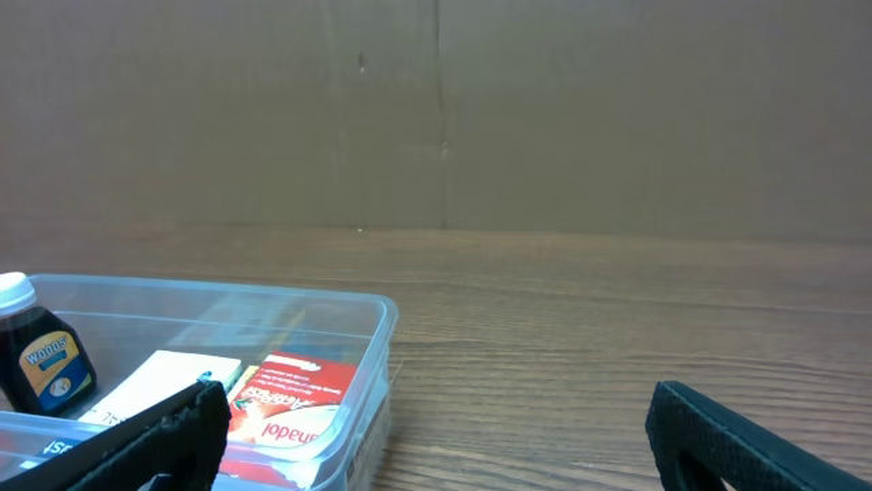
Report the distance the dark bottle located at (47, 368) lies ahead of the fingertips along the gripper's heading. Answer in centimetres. 18.7 centimetres
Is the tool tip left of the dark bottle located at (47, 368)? nope
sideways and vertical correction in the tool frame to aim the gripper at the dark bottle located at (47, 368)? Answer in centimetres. left: 29.2 centimetres, down: 15.2 centimetres
